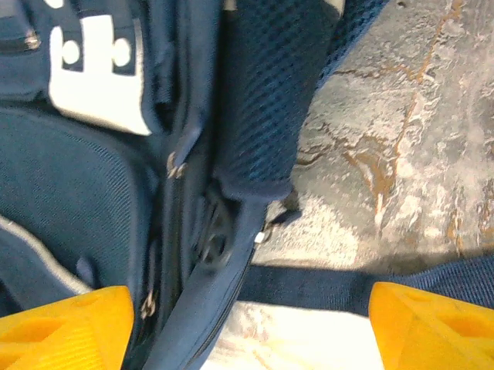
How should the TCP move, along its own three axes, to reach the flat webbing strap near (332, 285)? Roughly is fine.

Right 5 centimeters, then down 5 centimeters, then forward 6 centimeters.

